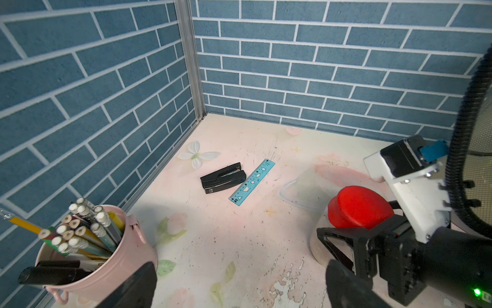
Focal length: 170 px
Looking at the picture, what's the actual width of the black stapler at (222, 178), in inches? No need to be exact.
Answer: About 2 in across.
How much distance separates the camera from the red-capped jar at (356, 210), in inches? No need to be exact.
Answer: It's 8 in away.
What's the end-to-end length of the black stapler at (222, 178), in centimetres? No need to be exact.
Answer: close to 10 cm
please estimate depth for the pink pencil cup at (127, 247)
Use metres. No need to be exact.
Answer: Looks like 0.22 m.
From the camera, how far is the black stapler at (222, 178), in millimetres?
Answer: Approximately 391 mm.
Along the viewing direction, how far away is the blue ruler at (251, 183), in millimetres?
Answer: About 411 mm from the camera.
